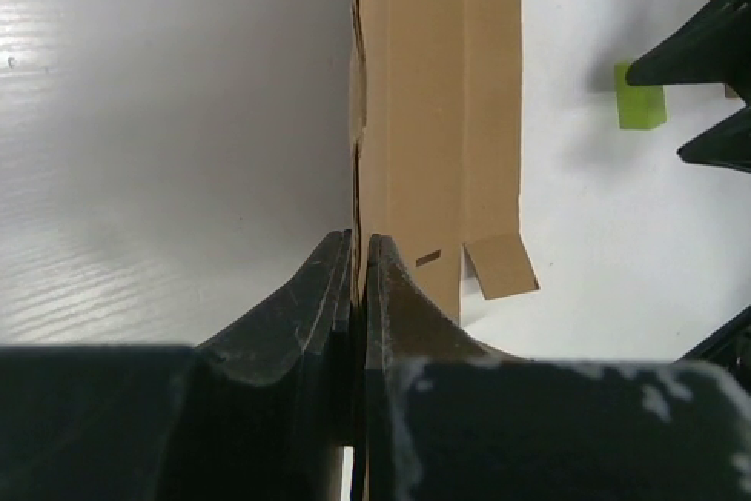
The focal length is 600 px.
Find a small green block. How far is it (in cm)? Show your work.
Pixel: (642, 109)
Edge pixels: (618, 98), (663, 93)
Size in the image = sqrt((663 - 618)^2 + (98 - 93)^2) = 45 px
Actual size ≈ 3.2 cm
Distance from the camera = focal length * actual size / size in the image = 600 * 3.2 / 45 = 42.7 cm
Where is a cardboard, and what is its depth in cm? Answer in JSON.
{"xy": [436, 8], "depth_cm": 33.2}
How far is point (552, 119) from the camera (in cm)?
41.2
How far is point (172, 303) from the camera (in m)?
0.268
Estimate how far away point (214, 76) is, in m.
0.271
